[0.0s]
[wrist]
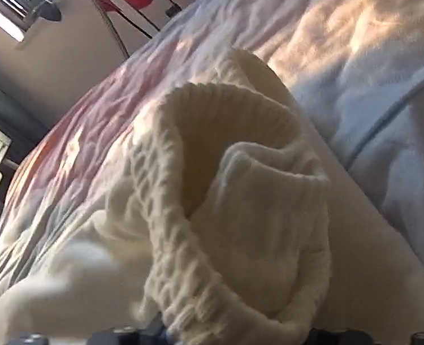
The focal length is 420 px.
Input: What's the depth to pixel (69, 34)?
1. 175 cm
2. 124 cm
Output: 1
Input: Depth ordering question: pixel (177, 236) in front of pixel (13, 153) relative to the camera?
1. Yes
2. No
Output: 1
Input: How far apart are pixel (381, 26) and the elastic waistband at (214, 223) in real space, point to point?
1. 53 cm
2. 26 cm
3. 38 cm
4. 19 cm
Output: 2
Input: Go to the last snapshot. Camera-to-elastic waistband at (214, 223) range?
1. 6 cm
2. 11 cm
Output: 2
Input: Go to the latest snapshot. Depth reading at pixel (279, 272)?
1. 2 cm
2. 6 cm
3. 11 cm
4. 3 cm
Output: 3
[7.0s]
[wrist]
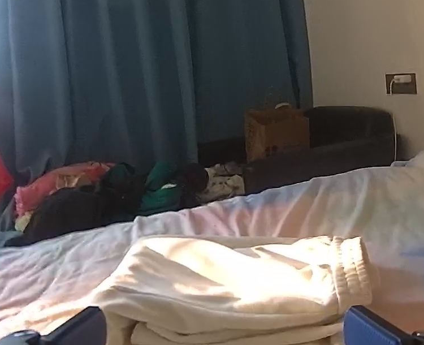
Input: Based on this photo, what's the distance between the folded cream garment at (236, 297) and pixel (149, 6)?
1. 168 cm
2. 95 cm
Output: 1
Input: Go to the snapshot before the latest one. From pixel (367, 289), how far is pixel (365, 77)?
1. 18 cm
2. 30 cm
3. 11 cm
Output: 1
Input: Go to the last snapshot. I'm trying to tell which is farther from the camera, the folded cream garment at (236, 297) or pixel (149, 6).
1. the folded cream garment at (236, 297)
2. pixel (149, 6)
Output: 2
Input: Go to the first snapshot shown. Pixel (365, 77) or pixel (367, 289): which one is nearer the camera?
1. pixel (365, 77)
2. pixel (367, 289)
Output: 2
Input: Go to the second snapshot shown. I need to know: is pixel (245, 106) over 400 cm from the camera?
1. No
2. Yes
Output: 1
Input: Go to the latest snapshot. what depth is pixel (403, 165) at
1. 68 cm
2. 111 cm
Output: 2
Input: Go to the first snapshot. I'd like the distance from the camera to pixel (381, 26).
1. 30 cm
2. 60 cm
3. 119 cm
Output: 1
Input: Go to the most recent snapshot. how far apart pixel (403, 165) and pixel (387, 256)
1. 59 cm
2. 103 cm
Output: 1
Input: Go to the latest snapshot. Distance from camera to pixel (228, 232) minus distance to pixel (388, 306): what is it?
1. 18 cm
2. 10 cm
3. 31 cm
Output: 3
